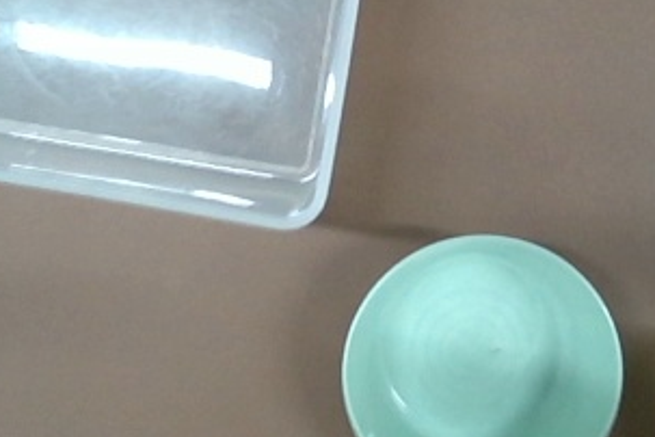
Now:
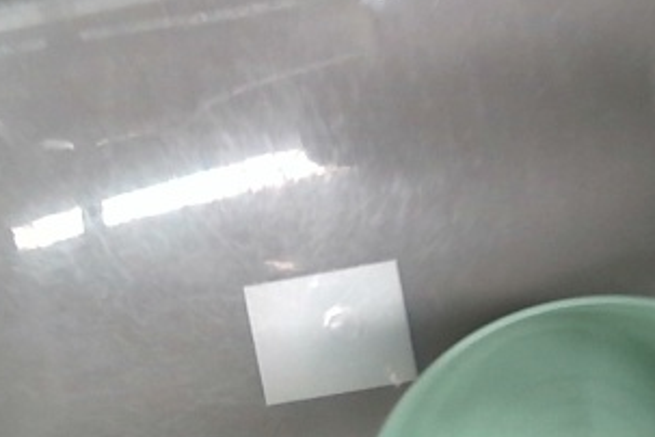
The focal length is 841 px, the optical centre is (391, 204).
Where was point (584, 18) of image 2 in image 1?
out of view
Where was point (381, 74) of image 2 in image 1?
out of view
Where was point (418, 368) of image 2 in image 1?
out of view
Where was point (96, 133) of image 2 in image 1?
out of view
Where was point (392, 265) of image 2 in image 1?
out of view
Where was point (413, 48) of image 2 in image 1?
out of view
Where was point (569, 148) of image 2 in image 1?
out of view
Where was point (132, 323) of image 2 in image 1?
out of view
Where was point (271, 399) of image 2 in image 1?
out of view
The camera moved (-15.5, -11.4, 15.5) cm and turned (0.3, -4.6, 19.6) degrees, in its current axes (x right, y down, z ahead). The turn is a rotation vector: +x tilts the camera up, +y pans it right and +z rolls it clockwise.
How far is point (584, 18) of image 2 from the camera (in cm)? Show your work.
In image 1: out of view, so can't triangulate
Depth ≈ 23.2 cm
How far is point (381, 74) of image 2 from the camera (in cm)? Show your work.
In image 1: out of view, so can't triangulate
Depth ≈ 23.5 cm
